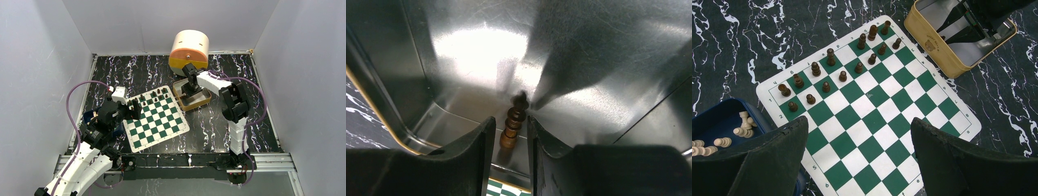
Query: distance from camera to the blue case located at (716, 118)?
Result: 288 mm
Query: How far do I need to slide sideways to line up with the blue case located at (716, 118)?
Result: left: 238 mm
